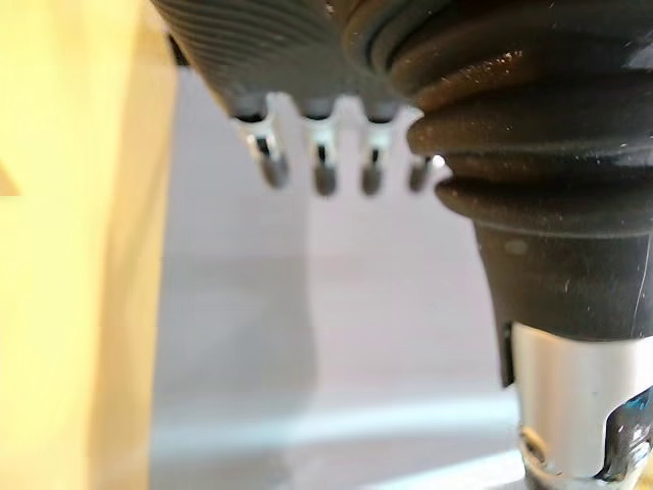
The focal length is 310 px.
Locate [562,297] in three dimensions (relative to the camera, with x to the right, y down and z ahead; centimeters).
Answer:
(4.8, 0.9, 6.5)

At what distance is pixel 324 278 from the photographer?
48.6cm

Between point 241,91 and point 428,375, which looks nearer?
point 241,91

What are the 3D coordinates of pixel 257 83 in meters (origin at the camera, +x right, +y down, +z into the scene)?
(-0.021, -0.047, 0.084)

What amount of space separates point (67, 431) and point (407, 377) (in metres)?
0.413

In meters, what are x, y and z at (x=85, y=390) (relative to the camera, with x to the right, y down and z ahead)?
(-0.175, 0.094, 0.214)

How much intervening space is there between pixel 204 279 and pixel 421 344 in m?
0.350

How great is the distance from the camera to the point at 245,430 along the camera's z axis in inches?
16.65

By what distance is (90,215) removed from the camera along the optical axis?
0.727ft

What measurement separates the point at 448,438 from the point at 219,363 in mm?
363

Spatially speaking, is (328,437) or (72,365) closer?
(72,365)

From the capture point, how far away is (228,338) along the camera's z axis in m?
0.438

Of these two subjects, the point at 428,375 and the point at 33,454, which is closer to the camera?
the point at 33,454

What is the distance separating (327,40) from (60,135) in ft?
0.655

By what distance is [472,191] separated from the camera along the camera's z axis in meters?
0.066

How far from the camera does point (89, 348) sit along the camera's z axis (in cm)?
22.1

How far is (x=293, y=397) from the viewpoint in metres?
0.445

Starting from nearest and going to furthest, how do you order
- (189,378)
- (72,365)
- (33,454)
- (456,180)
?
(456,180), (33,454), (72,365), (189,378)

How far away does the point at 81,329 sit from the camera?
0.208 meters

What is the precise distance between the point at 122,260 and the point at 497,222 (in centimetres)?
32.2

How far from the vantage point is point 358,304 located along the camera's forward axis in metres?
0.489

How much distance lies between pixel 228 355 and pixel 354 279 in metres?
0.218

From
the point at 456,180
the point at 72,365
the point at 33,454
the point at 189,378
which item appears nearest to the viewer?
the point at 456,180
